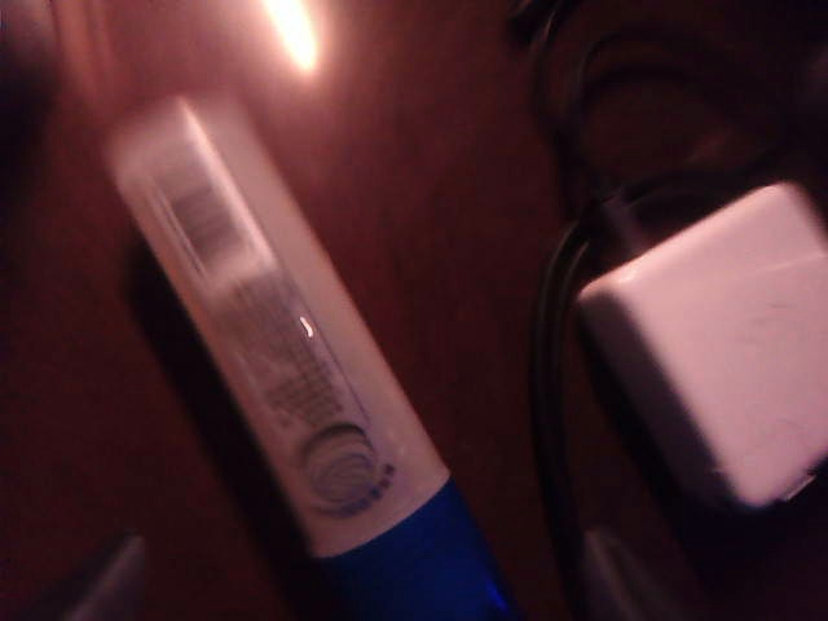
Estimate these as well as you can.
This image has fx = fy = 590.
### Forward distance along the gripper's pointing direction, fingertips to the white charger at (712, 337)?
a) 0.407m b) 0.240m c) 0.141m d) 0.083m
d

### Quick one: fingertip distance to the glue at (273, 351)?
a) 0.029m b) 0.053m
b

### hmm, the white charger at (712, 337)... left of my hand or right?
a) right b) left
a

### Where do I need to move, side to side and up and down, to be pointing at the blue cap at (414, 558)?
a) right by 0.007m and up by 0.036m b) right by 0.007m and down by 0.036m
b

